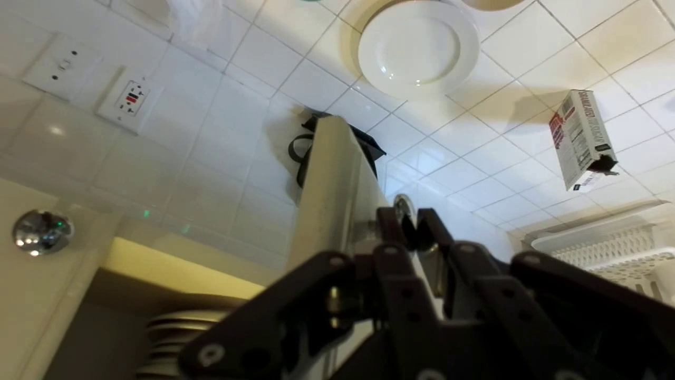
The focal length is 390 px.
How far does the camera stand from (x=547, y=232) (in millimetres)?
1160

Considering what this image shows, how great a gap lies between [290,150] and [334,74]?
172mm

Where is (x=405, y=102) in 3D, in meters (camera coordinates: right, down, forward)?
(0.137, -0.181, 0.792)

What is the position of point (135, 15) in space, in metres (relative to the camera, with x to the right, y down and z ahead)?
(-0.364, -0.314, 0.692)

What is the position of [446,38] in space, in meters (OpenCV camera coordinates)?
(0.181, -0.255, 0.648)

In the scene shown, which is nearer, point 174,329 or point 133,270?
point 133,270

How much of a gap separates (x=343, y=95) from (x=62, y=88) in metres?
0.480

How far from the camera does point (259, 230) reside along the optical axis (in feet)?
2.286

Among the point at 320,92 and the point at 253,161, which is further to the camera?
the point at 320,92

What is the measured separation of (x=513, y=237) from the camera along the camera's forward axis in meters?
1.201

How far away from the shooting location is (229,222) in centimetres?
66.8

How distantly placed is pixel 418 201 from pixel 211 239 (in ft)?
1.809

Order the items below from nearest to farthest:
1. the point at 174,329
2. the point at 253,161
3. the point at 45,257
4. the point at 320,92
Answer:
the point at 45,257, the point at 174,329, the point at 253,161, the point at 320,92

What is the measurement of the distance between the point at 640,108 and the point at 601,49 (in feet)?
0.596

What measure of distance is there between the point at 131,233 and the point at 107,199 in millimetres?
310

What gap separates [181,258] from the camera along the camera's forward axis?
32.6 centimetres

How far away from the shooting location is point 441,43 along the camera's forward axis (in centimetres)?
65.7

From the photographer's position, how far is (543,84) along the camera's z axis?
716mm

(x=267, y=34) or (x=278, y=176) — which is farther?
(x=278, y=176)

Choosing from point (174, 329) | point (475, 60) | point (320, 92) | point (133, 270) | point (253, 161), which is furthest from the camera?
point (320, 92)

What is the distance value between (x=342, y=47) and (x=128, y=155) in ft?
1.325

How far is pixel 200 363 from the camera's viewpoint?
0.266 ft

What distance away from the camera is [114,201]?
0.571m
